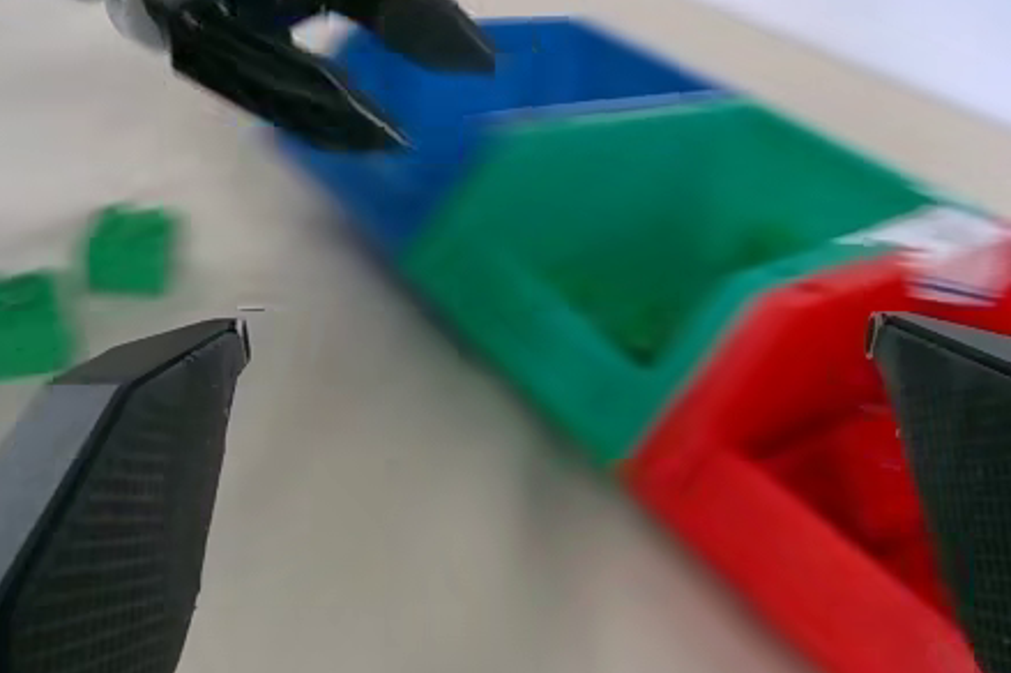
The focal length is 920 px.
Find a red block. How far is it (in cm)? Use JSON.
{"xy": [850, 556], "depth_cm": 22.1}
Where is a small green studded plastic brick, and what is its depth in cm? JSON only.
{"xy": [130, 240], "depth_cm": 33.3}
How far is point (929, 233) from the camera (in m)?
0.287
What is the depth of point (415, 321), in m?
0.339
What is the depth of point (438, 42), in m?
0.336
